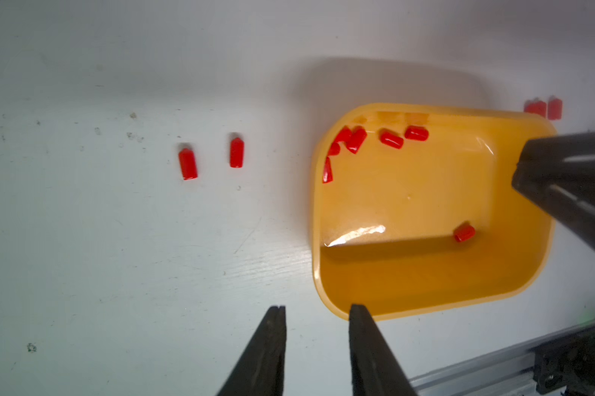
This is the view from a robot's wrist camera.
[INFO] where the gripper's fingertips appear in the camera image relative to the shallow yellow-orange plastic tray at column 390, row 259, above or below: below
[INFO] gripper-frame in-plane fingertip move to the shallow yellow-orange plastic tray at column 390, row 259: 75 millimetres to the right, 112 millimetres down
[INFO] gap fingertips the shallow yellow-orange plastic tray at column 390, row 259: 196 millimetres
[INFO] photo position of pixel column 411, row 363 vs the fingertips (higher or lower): lower
